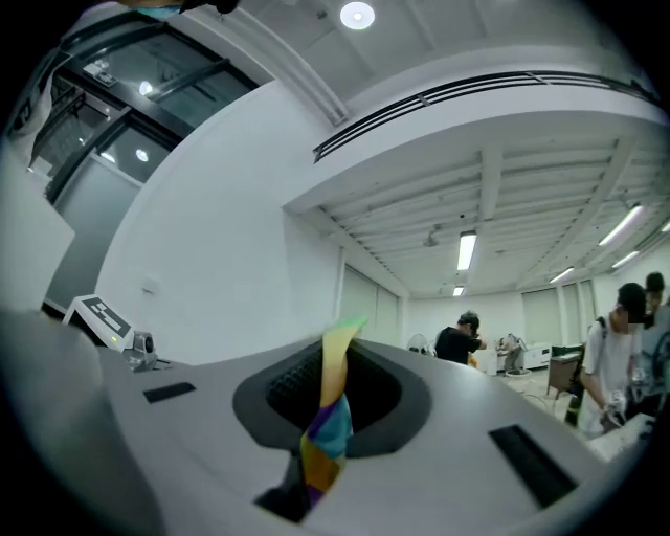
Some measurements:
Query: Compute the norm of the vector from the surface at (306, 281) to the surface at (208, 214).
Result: about 123 cm
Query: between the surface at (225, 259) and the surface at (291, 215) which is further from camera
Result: the surface at (291, 215)
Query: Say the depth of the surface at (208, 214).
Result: about 106 cm
